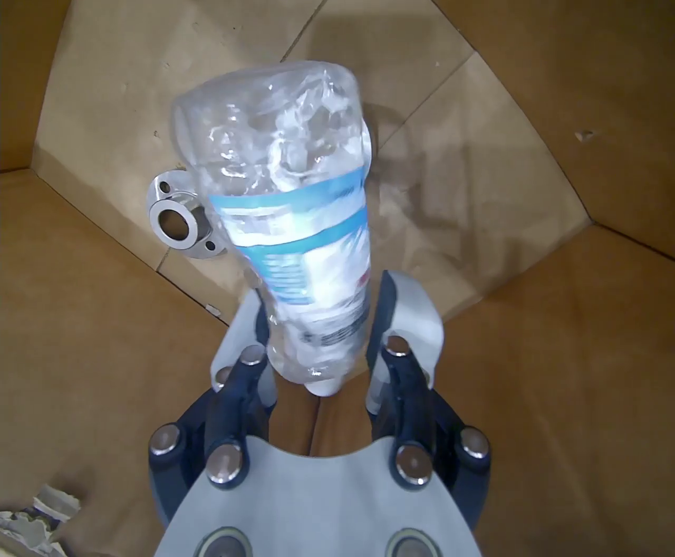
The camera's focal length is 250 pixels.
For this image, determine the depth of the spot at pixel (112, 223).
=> The spot at pixel (112, 223) sits about 7.0 inches away.
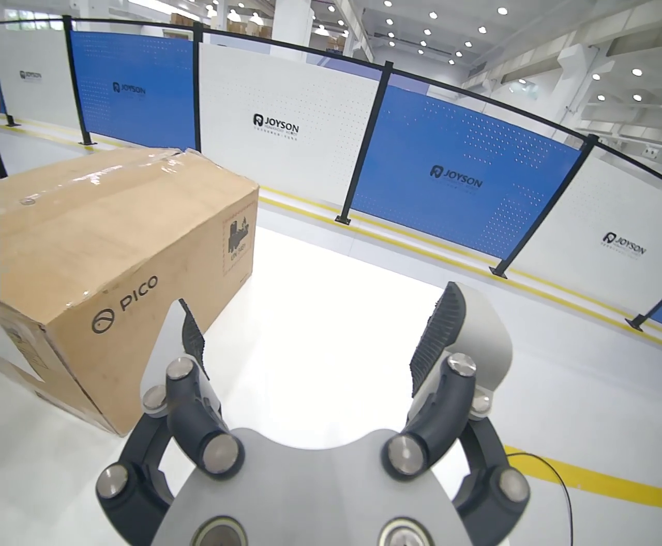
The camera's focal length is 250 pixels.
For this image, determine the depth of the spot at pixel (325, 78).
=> The spot at pixel (325, 78) sits about 70.1 inches away.
